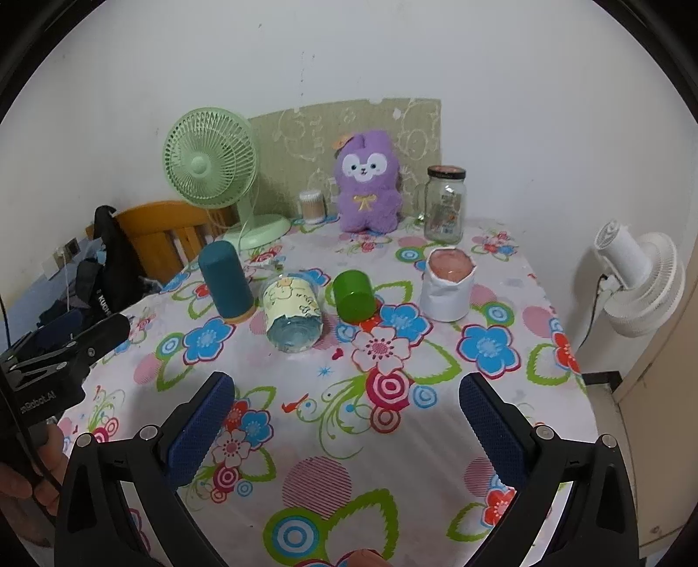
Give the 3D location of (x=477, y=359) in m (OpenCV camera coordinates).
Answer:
(0.144, 0.067, 0.267)

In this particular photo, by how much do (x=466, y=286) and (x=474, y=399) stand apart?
223 mm

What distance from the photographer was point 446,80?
1.291 ft

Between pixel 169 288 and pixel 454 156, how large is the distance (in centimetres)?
67.1

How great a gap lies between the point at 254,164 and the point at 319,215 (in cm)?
21.7

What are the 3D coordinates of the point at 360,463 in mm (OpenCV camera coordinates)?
(11, 140, 196)

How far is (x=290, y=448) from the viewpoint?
0.212m

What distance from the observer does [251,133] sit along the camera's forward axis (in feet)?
1.287

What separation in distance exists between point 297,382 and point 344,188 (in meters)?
0.400

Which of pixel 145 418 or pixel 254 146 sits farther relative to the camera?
pixel 254 146

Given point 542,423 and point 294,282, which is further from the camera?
point 294,282

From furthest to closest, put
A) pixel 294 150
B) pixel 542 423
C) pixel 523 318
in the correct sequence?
pixel 294 150, pixel 523 318, pixel 542 423

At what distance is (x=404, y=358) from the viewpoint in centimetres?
28.3

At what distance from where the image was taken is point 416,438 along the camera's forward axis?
0.208 m

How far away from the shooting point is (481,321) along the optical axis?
0.312 m

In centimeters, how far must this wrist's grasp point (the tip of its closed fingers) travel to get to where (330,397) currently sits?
14.2

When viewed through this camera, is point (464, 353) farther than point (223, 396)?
Yes

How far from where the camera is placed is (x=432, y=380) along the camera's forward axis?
0.255m

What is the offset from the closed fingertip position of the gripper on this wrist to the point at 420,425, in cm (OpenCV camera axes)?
(6.5, 7.9, 9.0)

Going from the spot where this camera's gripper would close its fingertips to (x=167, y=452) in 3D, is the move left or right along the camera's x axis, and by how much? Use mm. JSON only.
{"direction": "left", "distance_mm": 54}

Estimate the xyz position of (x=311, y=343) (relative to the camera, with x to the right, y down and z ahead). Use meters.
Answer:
(-0.043, 0.054, 0.313)

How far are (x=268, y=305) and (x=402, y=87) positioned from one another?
51.2cm

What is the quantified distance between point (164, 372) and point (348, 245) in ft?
1.268

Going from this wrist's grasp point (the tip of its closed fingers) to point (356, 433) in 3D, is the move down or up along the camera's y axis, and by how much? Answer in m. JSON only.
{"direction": "down", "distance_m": 0.085}

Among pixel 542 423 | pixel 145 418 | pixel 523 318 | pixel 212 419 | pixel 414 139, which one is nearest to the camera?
pixel 212 419

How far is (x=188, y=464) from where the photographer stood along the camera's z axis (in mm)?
62

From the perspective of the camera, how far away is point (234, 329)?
350 mm
